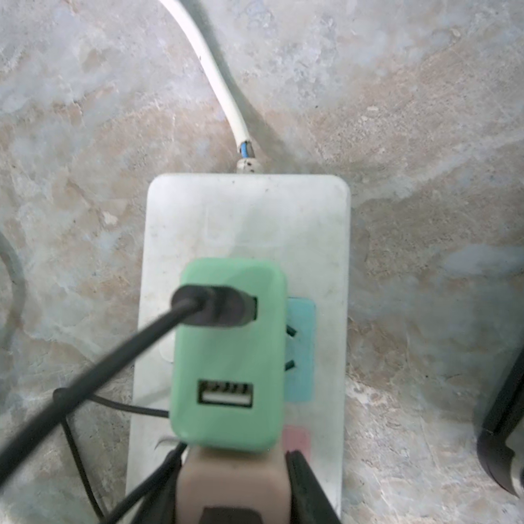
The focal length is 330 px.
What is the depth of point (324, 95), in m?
0.153
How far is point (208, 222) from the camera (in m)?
0.122
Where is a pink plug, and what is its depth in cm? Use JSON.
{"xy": [228, 481], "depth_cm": 7.1}
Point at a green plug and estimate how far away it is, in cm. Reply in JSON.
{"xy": [228, 349], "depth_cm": 7.2}
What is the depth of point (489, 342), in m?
0.137
